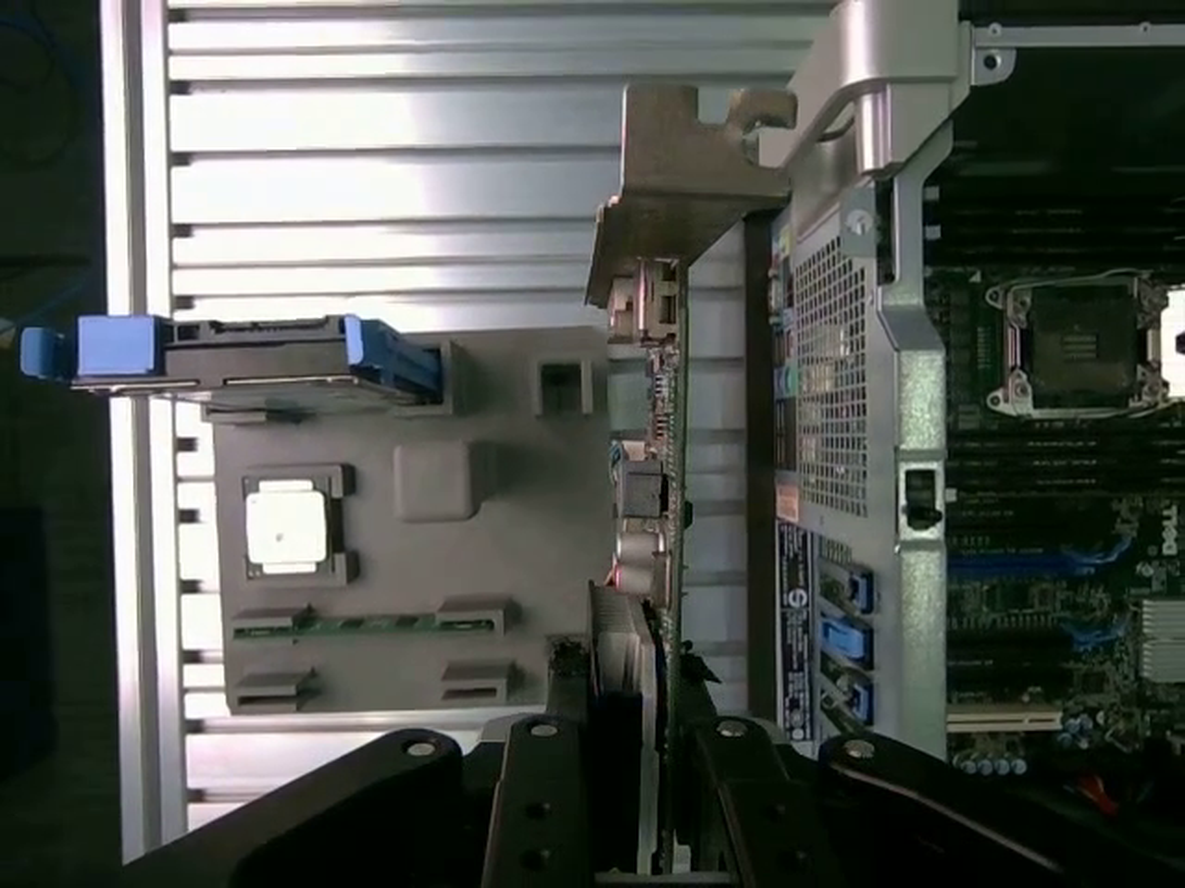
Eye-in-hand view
Ignore everything else; how wide is the CPU socket at (1080, 333) in centimetres?
roughly 8.1 cm
